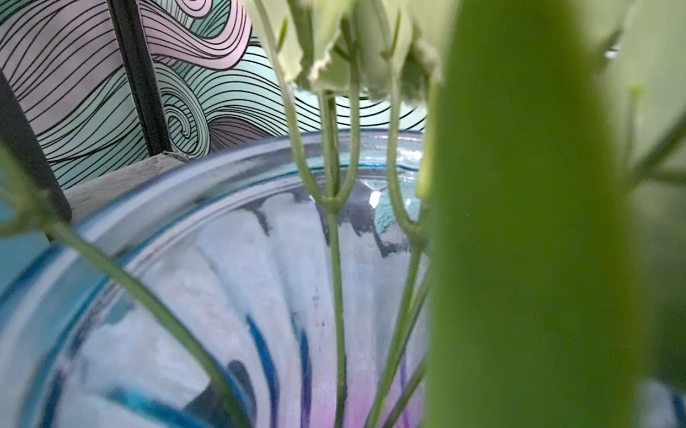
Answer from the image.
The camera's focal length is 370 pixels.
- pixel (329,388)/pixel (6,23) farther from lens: pixel (6,23)
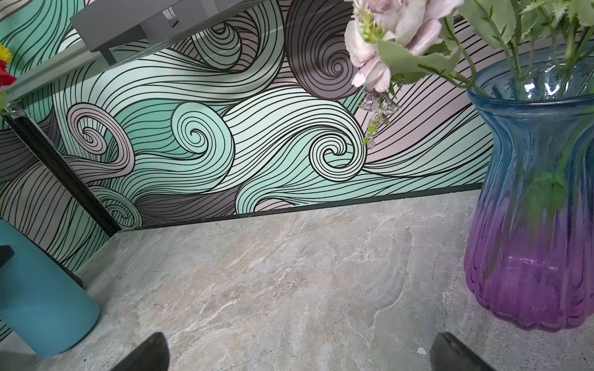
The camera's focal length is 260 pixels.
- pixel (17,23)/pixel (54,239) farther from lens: pixel (54,239)
